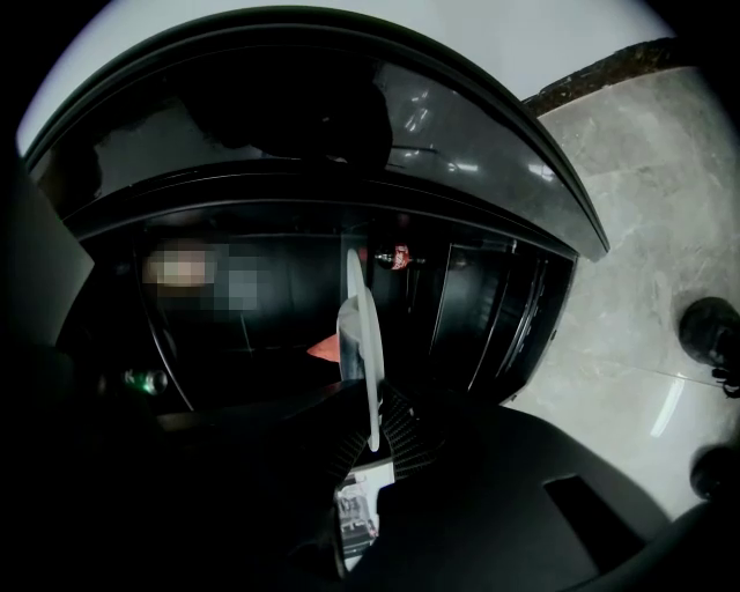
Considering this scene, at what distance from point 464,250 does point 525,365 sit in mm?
326

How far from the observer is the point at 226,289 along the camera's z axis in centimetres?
32.4

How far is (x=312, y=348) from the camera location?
0.281 meters

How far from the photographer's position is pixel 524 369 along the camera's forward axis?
34.2cm

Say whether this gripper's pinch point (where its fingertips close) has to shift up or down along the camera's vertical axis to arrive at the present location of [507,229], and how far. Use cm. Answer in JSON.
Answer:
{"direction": "up", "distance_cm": 11.9}

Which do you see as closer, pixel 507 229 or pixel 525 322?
pixel 507 229

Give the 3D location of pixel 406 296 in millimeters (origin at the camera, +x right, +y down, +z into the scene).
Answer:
(67, 3, 427)

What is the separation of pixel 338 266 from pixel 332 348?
0.659 ft

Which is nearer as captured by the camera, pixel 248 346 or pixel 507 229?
pixel 507 229

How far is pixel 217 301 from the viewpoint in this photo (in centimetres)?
32.0

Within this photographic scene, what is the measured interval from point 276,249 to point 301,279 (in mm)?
87

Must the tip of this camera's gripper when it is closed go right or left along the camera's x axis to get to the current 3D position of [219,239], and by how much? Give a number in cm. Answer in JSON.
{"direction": "left", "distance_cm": 33.2}

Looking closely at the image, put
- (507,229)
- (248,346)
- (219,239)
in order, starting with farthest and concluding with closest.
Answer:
(248,346) > (219,239) > (507,229)

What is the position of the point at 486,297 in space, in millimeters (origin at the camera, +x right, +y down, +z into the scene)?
(276, 6, 411)

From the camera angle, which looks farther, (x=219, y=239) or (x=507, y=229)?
(x=219, y=239)

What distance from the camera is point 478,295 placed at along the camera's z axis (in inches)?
15.84

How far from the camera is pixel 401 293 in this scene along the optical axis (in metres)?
0.424

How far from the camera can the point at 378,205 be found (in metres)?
0.102

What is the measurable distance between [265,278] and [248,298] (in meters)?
0.067

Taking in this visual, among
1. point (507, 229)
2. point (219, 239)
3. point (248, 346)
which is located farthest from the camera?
point (248, 346)

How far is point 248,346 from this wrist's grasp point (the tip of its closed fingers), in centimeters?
42.0

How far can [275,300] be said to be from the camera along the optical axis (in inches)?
14.91

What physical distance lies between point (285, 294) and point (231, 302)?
0.131m

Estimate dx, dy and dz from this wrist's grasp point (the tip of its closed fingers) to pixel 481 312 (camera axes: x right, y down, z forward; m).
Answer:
(0.278, -0.007, 0.319)

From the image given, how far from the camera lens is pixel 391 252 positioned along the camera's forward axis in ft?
1.112

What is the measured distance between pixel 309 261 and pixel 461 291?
1.156 ft

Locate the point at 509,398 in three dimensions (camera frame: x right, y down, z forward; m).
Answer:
(0.298, 0.237, 0.312)
